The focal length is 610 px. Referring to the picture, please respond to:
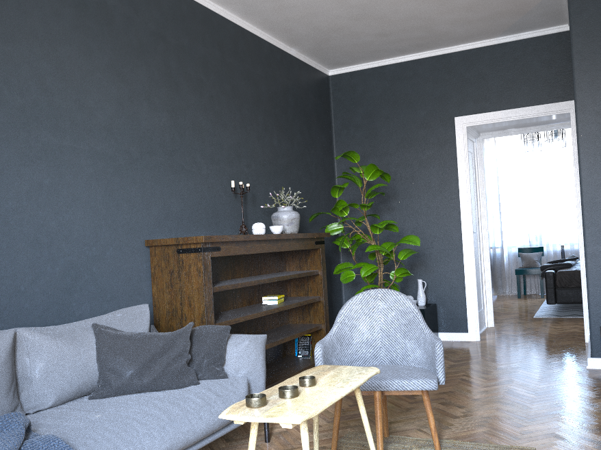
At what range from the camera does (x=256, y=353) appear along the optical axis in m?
3.29

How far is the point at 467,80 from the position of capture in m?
6.15

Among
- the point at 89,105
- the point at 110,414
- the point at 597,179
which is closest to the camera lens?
the point at 110,414

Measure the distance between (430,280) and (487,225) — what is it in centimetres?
118

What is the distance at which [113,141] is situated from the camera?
369 centimetres

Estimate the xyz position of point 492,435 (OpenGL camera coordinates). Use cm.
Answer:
(103, -113, -322)

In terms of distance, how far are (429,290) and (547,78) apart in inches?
93.8

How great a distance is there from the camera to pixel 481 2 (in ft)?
16.6

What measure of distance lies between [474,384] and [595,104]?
230 centimetres

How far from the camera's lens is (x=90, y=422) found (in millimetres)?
2445

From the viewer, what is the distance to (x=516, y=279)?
404 inches

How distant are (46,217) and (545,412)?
303 centimetres

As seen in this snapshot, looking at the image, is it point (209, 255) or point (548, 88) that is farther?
point (548, 88)

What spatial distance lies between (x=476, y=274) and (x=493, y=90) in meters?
1.97

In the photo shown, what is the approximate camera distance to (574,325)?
6.64m

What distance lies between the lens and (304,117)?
6174 mm

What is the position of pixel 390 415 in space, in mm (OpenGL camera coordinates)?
(553, -1171, -3702)

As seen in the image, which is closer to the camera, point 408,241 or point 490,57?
point 408,241

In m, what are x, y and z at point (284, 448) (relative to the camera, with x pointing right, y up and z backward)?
(-0.09, -1.19, -3.22)

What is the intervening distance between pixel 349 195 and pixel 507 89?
1950mm

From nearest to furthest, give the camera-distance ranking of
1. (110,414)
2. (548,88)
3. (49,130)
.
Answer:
(110,414) < (49,130) < (548,88)

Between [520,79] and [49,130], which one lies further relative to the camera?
[520,79]

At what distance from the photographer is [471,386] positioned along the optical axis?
428 centimetres
